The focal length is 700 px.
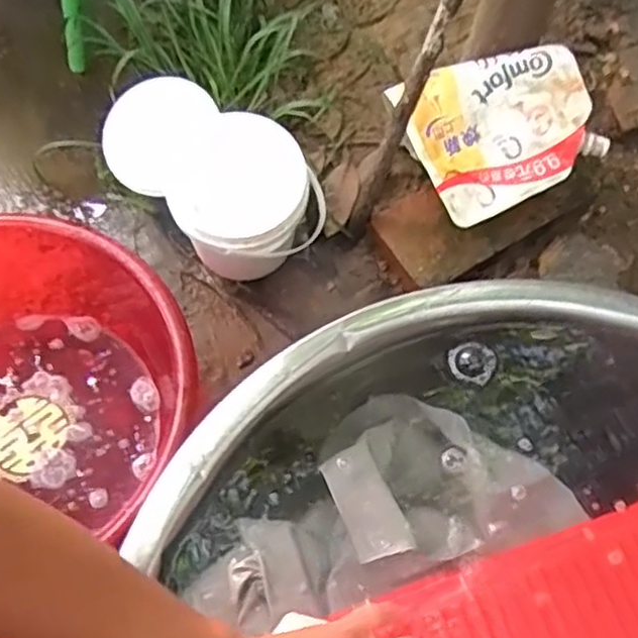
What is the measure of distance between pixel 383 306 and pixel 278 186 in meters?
0.170

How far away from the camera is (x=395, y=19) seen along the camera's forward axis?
2.989 feet

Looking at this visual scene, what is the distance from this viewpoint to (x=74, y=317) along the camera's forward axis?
2.421 feet

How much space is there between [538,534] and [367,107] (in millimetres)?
501

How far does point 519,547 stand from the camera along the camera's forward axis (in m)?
0.533

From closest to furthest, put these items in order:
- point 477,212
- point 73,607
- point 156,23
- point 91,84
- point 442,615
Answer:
1. point 73,607
2. point 442,615
3. point 477,212
4. point 156,23
5. point 91,84

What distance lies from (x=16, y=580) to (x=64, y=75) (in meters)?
0.744

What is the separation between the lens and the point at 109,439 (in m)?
0.694

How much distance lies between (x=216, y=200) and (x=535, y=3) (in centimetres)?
37.5

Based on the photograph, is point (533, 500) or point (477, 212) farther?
point (477, 212)

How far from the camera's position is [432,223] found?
0.741 meters

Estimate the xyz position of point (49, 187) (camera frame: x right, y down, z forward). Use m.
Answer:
(-0.307, -0.148, 0.804)

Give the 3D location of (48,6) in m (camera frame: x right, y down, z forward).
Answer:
(-0.360, -0.411, 0.956)

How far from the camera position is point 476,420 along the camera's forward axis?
568 millimetres

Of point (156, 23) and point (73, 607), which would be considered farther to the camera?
point (156, 23)

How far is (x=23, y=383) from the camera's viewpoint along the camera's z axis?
707 millimetres

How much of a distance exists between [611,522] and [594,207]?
399 mm

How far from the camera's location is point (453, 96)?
28.97 inches

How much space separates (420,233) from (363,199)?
0.069 m

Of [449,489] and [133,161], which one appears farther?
[133,161]

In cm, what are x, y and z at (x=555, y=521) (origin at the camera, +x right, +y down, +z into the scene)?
(18.7, 16.1, 54.9)

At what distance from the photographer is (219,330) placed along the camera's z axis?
0.756m

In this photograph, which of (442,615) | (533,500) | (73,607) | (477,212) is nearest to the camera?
(73,607)
